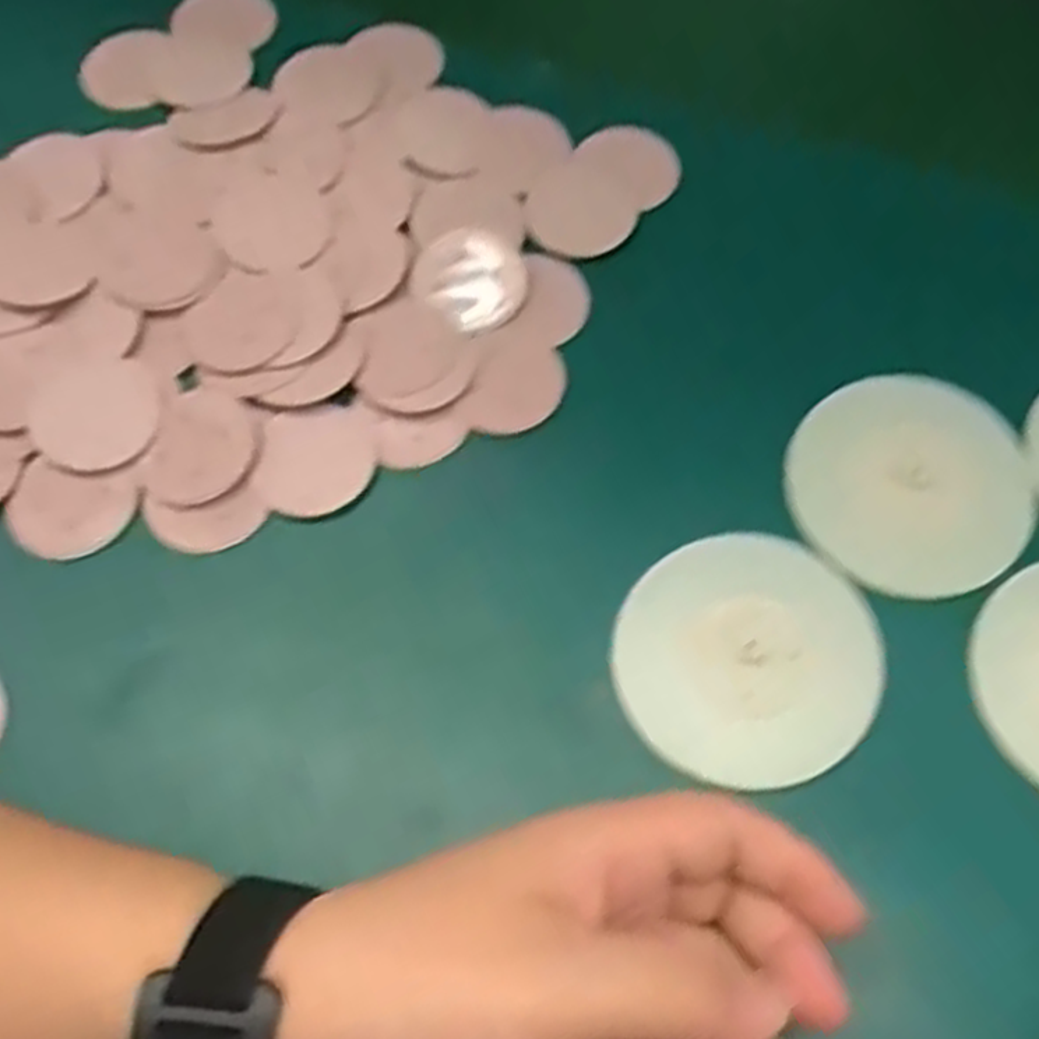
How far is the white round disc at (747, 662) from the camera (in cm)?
36.0
